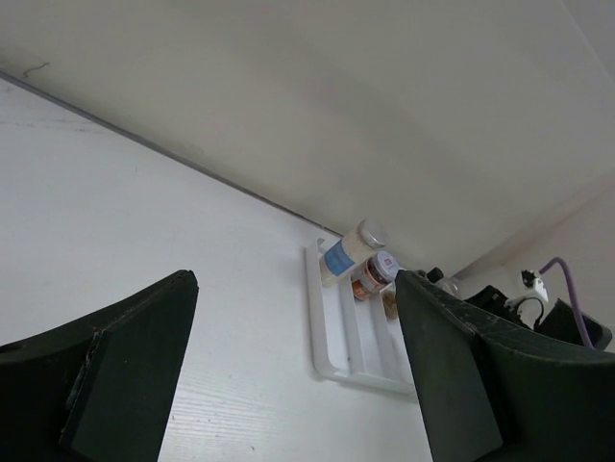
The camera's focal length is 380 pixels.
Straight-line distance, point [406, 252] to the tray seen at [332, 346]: forty-two centimetres.
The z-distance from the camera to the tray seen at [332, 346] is sixty-four centimetres.
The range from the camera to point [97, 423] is eight centimetres.
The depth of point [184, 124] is sixty-three centimetres.
